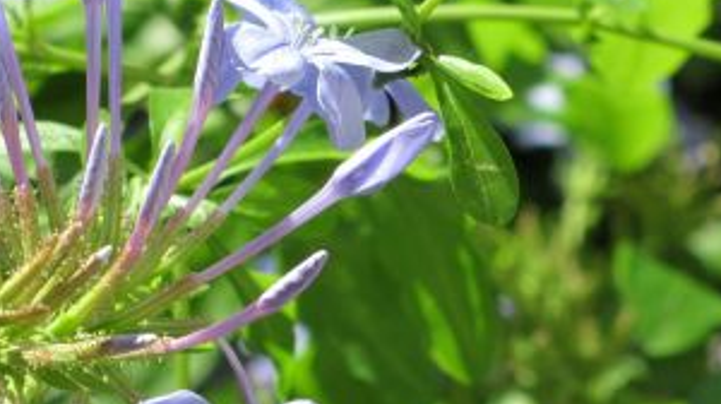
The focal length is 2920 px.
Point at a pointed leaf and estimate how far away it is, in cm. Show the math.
Pixel: (477, 159)
Opposite edges: (443, 78), (501, 222)
Span in the image = √((501 - 443)² + (222 - 78)²) = 155 px
Actual span ≈ 1.8 cm
Depth = focal length × actual span / span in the image = 2920 × 1.8 / 155 = 33.9 cm
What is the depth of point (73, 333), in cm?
31.8
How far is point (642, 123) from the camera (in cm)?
48.4
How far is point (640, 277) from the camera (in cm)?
49.9
